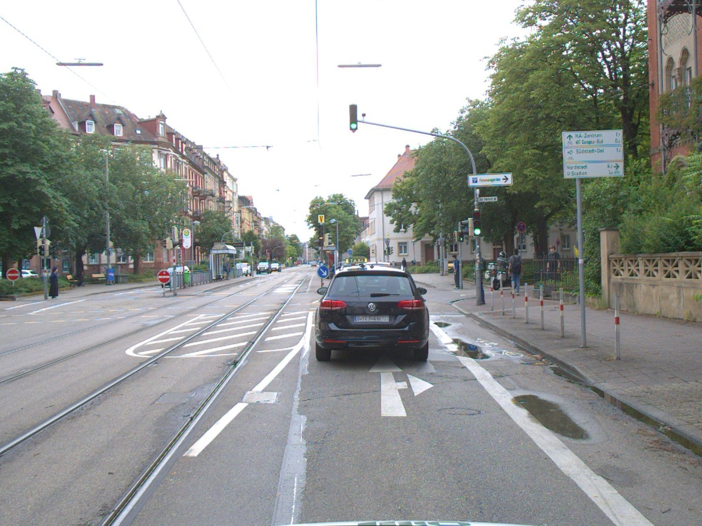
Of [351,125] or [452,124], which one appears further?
[452,124]

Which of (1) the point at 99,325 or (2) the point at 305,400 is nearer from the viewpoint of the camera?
(2) the point at 305,400

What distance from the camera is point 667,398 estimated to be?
26.2 ft

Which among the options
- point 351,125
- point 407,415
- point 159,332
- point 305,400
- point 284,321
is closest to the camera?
point 407,415

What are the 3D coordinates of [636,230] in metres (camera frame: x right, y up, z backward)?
(6.87, 0.75, -16.82)

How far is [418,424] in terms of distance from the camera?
273 inches

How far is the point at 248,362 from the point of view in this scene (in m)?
11.1

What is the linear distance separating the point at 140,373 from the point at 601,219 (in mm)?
14160

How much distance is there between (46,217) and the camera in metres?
45.1

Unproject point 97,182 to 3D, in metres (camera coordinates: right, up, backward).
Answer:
(-19.61, 5.95, -55.53)

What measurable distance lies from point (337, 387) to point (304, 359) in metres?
2.45

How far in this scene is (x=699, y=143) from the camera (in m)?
11.3

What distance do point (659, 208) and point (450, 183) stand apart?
92.8ft

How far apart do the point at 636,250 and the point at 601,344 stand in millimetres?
5754

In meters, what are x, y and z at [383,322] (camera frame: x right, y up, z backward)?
(0.46, -0.81, -10.06)

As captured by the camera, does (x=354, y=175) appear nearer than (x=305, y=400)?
No

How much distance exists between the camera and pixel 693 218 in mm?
15145

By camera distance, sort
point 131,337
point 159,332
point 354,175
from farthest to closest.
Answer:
point 354,175, point 159,332, point 131,337

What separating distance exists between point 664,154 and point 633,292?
8.45 meters

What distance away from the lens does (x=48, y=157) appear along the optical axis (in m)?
44.6

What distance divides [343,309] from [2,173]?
3860cm

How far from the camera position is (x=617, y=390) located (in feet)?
28.6

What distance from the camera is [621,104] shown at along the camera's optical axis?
3071 centimetres
